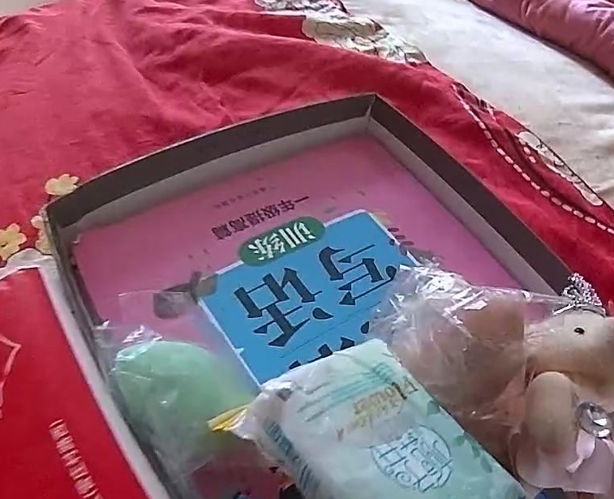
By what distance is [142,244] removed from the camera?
0.260 metres

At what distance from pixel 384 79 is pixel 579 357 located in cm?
28.4

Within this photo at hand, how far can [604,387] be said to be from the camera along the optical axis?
0.523ft

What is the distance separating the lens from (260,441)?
14.0 cm

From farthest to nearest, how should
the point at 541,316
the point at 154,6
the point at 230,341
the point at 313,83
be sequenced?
the point at 154,6
the point at 313,83
the point at 230,341
the point at 541,316

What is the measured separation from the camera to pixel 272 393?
0.451ft

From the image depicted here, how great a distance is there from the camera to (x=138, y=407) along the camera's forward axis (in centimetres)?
15.9

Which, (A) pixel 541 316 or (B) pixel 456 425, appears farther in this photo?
(A) pixel 541 316

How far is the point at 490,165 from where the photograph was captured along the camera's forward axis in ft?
1.138

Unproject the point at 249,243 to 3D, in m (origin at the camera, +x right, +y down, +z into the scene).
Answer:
(-0.031, -0.004, 0.271)

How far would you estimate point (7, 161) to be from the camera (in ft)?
1.023

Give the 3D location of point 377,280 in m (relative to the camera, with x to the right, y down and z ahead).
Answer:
(0.038, 0.016, 0.264)

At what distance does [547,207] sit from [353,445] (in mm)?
270

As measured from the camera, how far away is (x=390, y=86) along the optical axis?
38.1 cm

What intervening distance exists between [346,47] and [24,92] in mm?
293

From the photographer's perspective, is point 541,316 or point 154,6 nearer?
point 541,316

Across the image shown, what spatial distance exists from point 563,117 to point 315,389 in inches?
16.57

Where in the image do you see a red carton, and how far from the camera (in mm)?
[76,449], 118 mm
